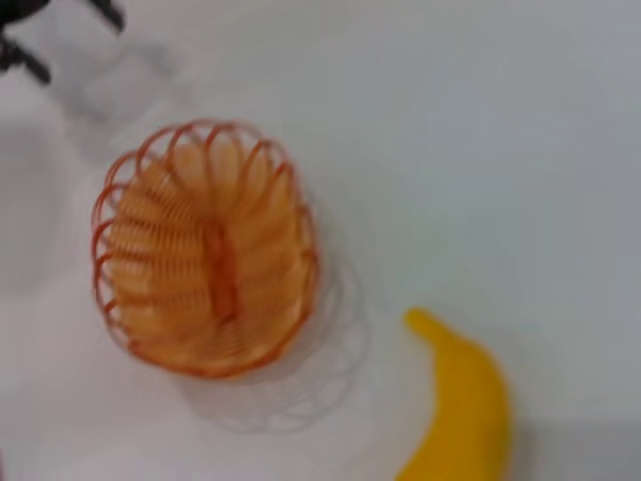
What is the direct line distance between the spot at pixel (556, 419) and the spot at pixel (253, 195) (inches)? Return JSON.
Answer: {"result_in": 8.4}
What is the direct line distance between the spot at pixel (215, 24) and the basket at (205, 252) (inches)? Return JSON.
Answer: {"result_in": 9.6}
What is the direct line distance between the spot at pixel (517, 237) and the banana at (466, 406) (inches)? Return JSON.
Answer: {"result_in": 4.3}
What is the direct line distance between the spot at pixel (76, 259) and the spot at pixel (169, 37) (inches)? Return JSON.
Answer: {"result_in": 8.9}
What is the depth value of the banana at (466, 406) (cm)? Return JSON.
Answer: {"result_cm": 29.8}
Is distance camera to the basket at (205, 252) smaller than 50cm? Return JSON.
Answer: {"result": true}
